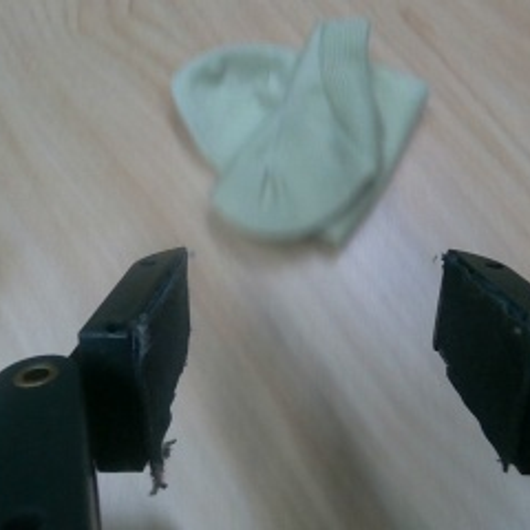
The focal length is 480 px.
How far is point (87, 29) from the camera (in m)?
0.223
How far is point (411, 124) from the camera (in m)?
0.197
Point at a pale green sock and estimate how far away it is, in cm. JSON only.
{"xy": [301, 118], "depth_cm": 18.1}
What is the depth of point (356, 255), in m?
0.175
